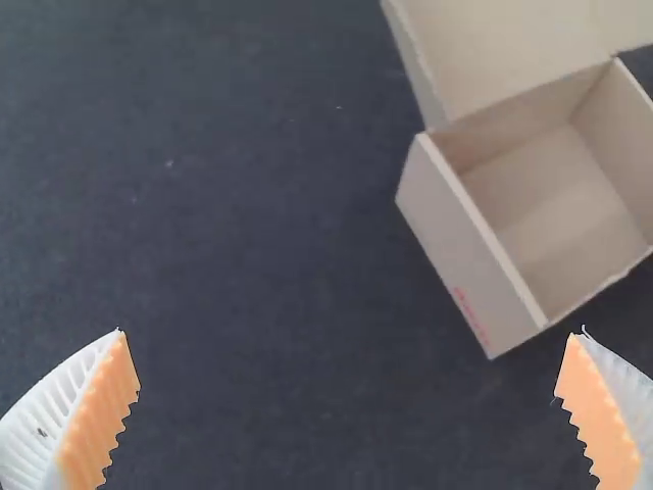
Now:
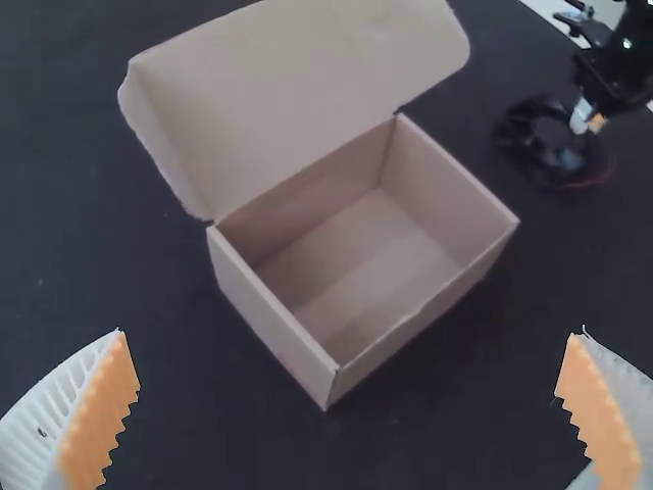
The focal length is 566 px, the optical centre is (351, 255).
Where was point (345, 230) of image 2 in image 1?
[534, 162]
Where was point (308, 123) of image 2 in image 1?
[533, 43]
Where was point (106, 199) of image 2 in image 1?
[266, 76]
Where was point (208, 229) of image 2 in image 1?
[419, 134]
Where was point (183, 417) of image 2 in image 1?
[332, 342]
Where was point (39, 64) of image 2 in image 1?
out of view
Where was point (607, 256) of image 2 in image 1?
out of view
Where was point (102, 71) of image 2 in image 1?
out of view
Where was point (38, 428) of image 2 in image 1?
on the gripper
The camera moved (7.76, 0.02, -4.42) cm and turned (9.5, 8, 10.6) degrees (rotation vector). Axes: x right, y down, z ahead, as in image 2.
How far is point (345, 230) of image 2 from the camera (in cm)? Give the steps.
Match in image 1: (534, 162)
Lens distortion: too large to triangulate
Depth by eye ≈ 46.9 cm
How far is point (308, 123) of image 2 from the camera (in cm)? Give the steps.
Match in image 1: (533, 43)
Lens distortion: too large to triangulate
Depth by eye ≈ 38.9 cm
